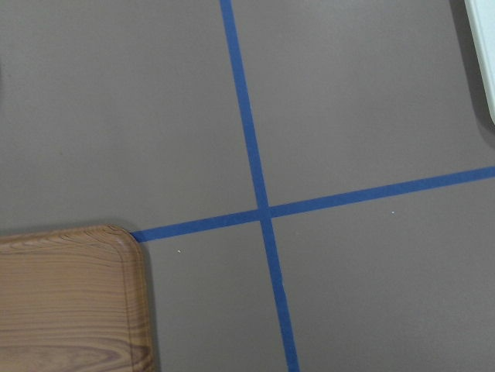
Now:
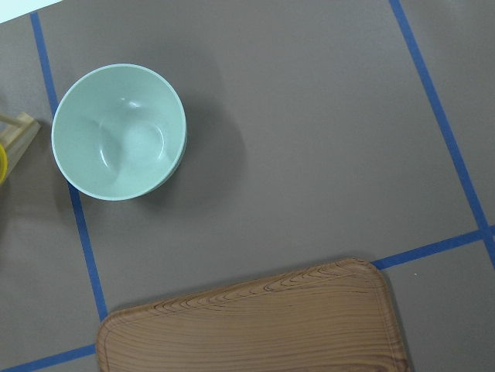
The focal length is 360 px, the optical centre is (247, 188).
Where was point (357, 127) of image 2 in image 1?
[143, 72]
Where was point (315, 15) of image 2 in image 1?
out of view
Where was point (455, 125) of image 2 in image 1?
[254, 87]
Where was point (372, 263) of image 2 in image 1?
[131, 233]
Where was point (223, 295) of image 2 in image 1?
out of view
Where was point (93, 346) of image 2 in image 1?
out of view
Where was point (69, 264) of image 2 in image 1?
out of view
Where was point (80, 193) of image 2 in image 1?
out of view
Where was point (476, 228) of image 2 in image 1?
[255, 207]
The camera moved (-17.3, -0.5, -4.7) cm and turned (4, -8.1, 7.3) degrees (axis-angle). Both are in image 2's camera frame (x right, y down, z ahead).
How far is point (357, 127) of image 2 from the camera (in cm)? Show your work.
Match in image 1: (143, 72)
Lens distortion: small
With the camera's turn undone = (143, 72) rotated by (-4, 8.1, -7.3) degrees = (186, 113)
Parallax in x = 186 - 357 = -171 px
Pixels from centre = 186 - 247 = -61 px
Depth = (focal length * move right - pixels from centre * move ahead) / parallax = (360 * (-17.3) - (-61) * (-4.7)) / (-171) = (-6228 - 286.7) / (-171) = -6514.7 / (-171) = 38.1 cm
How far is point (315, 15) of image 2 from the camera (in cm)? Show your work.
Match in image 1: out of view, so can't triangulate
Estimated depth: about 40.1 cm
